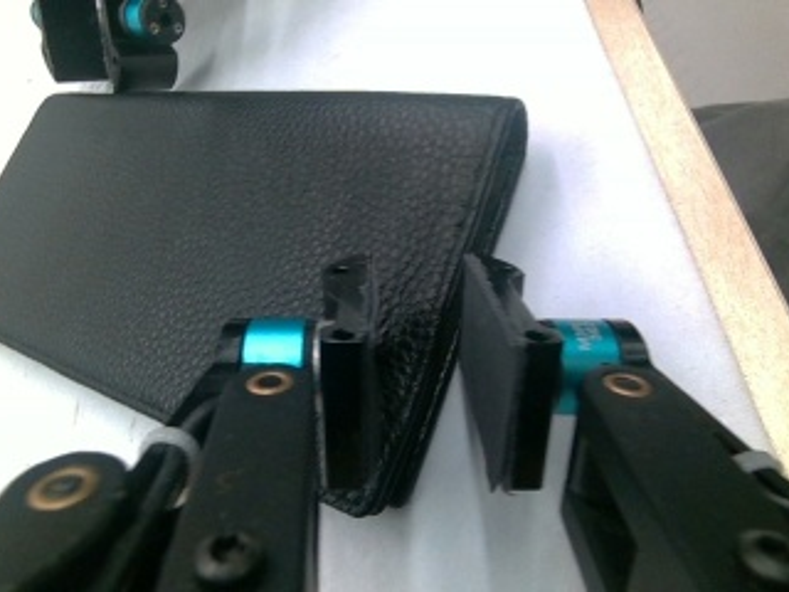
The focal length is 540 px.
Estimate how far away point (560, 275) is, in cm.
11.5
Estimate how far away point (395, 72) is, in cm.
16.0
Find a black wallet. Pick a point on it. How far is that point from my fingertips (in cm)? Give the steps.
Where the fingertips would meet: at (418, 331), depth ≈ 11.4 cm
Black wallet: at (171, 213), depth ≈ 14.7 cm
Ahead = object depth − fingertip depth = 14.7 − 11.4 = 3.3 cm
Right of the fingertips ≈ -6.5 cm
Down from the fingertips ≈ -3.0 cm
Total distance = √(ahead² + right² + down²) = √(3.3² + (-6.5)² + (-3.0)²) = 7.9 cm
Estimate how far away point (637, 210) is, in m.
0.113
